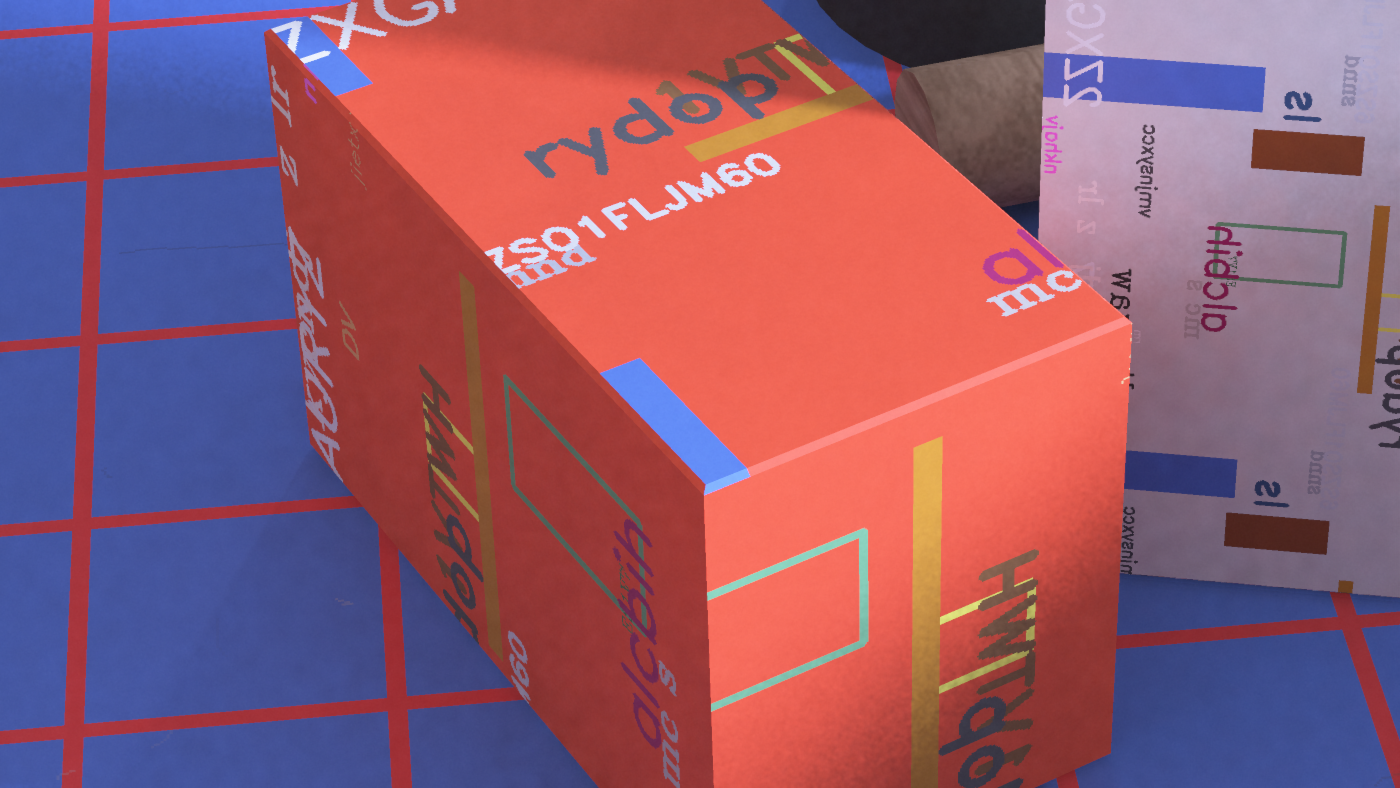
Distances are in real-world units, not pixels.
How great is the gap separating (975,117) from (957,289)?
5.12 inches

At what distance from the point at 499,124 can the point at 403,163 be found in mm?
15

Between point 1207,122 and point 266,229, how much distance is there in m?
0.19

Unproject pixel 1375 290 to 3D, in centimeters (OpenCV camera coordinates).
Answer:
(9.2, -1.4, 54.6)

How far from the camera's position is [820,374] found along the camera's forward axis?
1.643 ft

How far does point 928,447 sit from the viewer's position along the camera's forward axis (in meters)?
0.50

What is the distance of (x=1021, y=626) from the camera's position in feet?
1.74

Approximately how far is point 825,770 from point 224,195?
0.626ft

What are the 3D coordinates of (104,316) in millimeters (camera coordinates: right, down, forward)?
(-96, -12, 642)

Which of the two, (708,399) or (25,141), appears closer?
(708,399)

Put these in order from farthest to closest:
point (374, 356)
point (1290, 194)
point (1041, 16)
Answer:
point (1041, 16) > point (374, 356) > point (1290, 194)

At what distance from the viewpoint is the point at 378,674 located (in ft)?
1.88

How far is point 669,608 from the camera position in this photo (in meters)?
0.51

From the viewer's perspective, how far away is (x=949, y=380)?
49.9 cm

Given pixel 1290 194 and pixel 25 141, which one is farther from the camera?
pixel 25 141

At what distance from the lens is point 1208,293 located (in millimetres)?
551

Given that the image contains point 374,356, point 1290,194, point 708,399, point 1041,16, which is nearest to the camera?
point 708,399

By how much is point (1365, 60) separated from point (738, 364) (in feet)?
0.31

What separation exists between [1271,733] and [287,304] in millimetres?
180

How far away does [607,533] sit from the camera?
0.52m

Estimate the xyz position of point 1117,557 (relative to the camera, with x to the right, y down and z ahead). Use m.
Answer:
(0.056, 0.022, 0.533)

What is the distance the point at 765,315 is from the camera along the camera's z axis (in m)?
0.51
